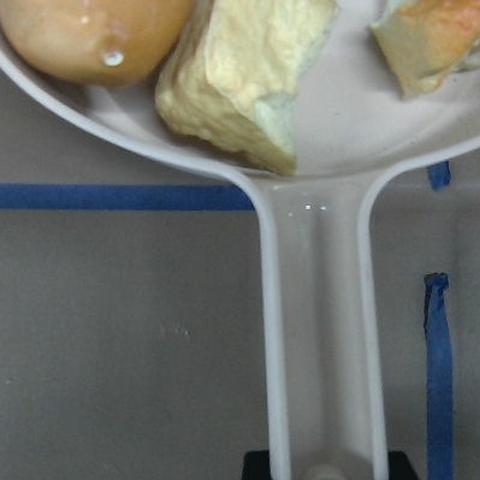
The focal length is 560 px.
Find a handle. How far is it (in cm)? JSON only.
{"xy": [323, 367], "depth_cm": 15.4}
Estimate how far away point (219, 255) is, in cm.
21.8
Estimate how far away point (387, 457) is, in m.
0.15
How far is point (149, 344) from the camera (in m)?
0.21
